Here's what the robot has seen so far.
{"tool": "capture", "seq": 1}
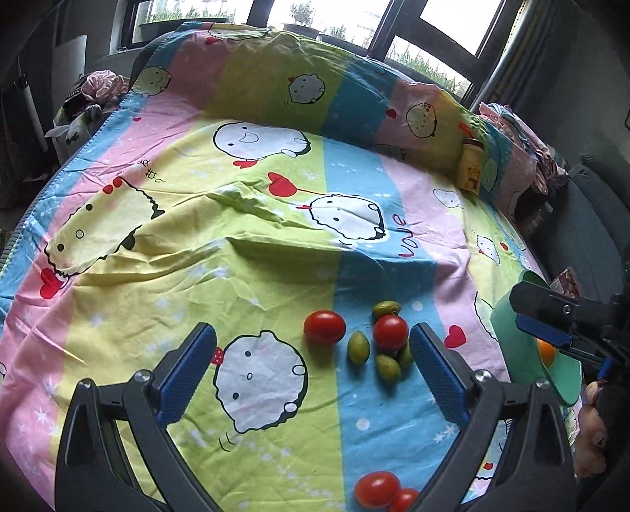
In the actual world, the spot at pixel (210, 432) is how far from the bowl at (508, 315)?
roughly 0.298 metres
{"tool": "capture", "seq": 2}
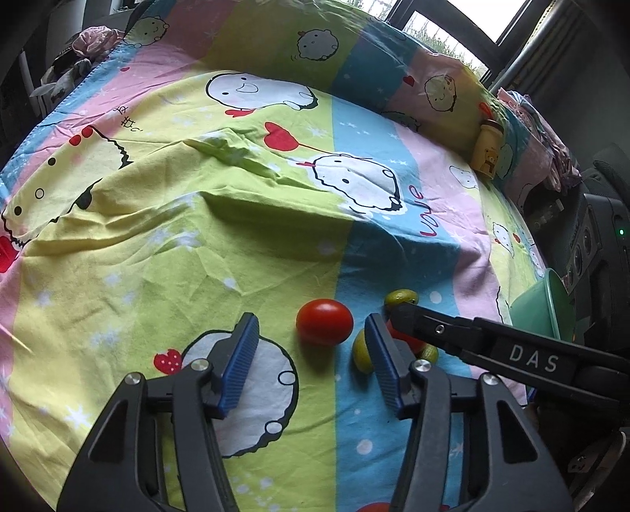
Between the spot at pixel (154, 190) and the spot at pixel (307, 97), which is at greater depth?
the spot at pixel (307, 97)
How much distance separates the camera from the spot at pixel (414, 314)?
roughly 0.129 metres
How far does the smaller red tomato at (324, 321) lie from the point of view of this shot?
roughly 0.128 metres
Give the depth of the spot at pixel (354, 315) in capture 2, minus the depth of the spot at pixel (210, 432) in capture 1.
0.062 metres
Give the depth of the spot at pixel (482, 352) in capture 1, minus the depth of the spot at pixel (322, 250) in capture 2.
0.034 metres
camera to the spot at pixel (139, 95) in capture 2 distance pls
roughly 0.187 metres
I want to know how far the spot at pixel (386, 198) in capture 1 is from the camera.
roughly 0.335 metres
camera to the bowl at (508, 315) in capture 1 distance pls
roughly 0.203 metres
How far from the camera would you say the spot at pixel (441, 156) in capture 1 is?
roughly 0.508 metres
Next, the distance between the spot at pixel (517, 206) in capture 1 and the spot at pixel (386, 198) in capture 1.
roughly 0.675 metres
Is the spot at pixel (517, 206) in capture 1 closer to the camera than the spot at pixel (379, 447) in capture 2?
no
